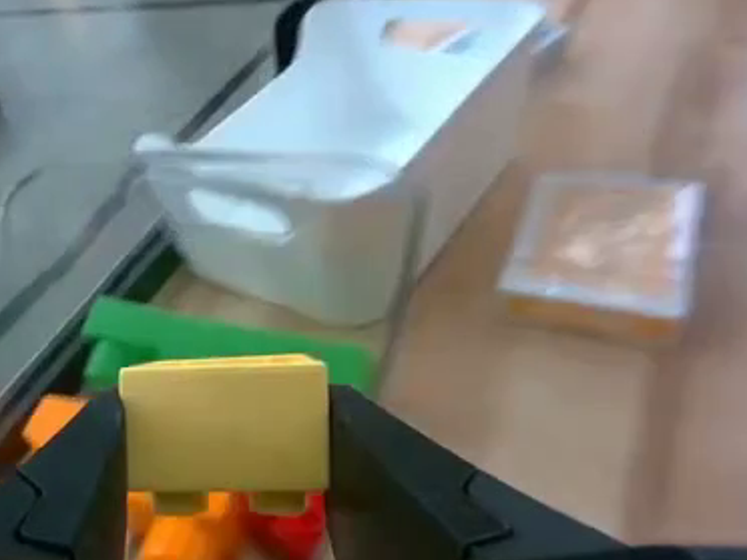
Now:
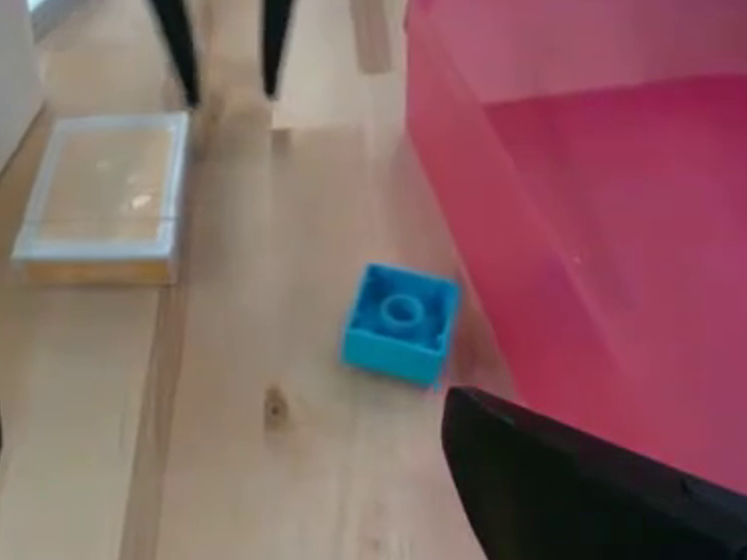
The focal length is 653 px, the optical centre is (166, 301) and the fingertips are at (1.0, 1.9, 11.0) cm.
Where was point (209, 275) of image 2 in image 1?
[720, 346]
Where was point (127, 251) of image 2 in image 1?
[632, 306]
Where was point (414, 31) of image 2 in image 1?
out of view
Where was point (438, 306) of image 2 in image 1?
out of view
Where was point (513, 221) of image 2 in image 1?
out of view
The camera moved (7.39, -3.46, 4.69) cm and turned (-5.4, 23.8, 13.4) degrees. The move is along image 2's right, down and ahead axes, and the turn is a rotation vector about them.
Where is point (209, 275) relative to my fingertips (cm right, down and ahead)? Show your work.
In image 1: (720, 346)
Lens distortion: small
Corrected for the turn = (720, 346) rotated by (5.4, -23.8, -13.4) degrees = (353, 205)
Disparity in x = 353 − 209 = 144 px
Pixels from centre = 353 − 166 = 187 px
Depth = (focal length × move right − pixels from centre × move ahead) / disparity = (653 × 7.39 − 187 × 4.69) / 144 = (4825.67 − 877.03) / 144 = 3948.64 / 144 = 27.4 cm
Right of the camera = (x − centre x) × depth / focal length = (209 − 166) × 27.4 / 653 = 1.8 cm
Down from the camera = (y − centre y) × depth / focal length = (275 − 301) × 27.4 / 653 = -1.1 cm
From the fingertips = (right, down, depth) − fingertips = (1.8, -1.1, 27.4) − (1.0, 1.9, 11.0) = (0.8, -3.0, 16.4) cm
Between the fingers? no
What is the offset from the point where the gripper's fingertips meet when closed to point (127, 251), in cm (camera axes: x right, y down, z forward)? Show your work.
In image 1: (632, 306)
Lens distortion: small
Corrected for the turn = (632, 306) rotated by (5.4, -23.8, -13.4) degrees = (290, 186)
Disparity in x = 290 − 127 = 163 px
Pixels from centre = 290 − 166 = 124 px
Depth = (focal length × move right − pixels from centre × move ahead) / disparity = (653 × 7.39 − 124 × 4.69) / 163 = (4825.67 − 581.56) / 163 = 4244.11 / 163 = 26.0 cm
Right of the camera = (x − centre x) × depth / focal length = (127 − 166) × 26.0 / 653 = -1.6 cm
Down from the camera = (y − centre y) × depth / focal length = (251 − 301) × 26.0 / 653 = -2.0 cm
From the fingertips = (right, down, depth) − fingertips = (-1.6, -2.0, 26.0) − (1.0, 1.9, 11.0) = (-2.6, -3.9, 15.0) cm
Between the fingers? no
